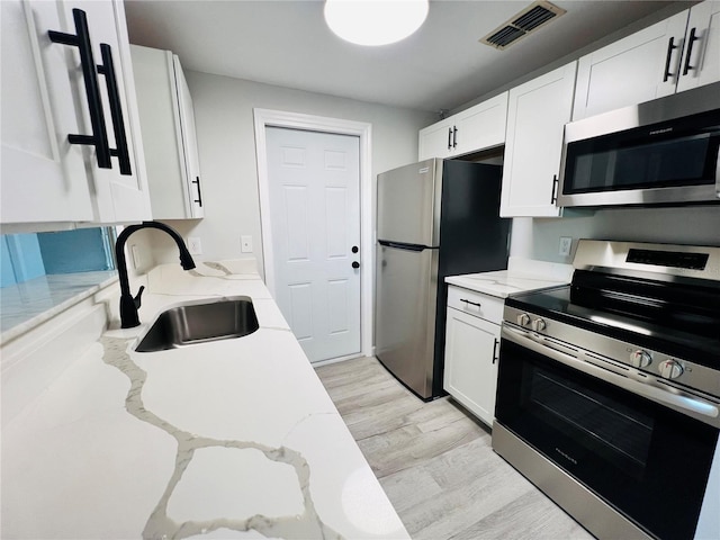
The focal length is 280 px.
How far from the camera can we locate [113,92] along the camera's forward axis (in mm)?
597

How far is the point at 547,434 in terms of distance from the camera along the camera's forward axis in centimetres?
134

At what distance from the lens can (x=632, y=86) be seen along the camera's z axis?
124 centimetres

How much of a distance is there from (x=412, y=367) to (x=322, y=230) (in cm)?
136

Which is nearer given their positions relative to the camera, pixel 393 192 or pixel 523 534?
pixel 523 534

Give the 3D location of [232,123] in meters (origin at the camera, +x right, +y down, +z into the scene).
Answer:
(-0.92, -1.06, 2.05)

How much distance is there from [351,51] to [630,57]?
1.36m

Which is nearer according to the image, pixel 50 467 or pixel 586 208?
pixel 50 467

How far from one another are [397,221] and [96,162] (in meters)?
1.85

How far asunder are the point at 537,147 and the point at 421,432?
1.86 meters

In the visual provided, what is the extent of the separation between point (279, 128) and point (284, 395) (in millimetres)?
2191

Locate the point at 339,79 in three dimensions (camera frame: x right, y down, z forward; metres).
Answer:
(-0.15, -1.36, 2.03)

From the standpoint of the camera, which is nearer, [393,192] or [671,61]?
[671,61]

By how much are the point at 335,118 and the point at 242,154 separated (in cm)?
81

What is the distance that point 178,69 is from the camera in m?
1.50

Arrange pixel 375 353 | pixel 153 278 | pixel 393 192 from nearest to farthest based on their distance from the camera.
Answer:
pixel 153 278, pixel 393 192, pixel 375 353

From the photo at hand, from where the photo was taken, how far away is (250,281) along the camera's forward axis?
1.75m

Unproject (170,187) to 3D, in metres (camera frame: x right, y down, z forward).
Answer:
(-1.04, -0.45, 1.55)

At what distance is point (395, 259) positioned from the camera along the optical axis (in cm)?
228

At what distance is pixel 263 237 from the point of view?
88.4 inches

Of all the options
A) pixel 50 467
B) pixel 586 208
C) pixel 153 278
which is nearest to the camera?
pixel 50 467

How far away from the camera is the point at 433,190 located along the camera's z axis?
1851 millimetres

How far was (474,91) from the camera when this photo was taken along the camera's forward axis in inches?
88.9
